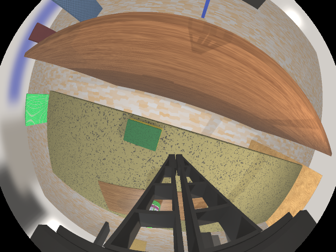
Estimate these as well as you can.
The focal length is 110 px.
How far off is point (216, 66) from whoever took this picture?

Roughly 17.0 cm from the viewpoint.

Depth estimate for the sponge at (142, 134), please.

Around 32.5 cm.

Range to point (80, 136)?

It's 37.5 cm away.

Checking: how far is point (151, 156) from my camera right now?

It's roughly 36.7 cm from the lens.

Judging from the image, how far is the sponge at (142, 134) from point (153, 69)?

19.7 cm or so.

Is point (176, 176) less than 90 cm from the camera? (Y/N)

Y

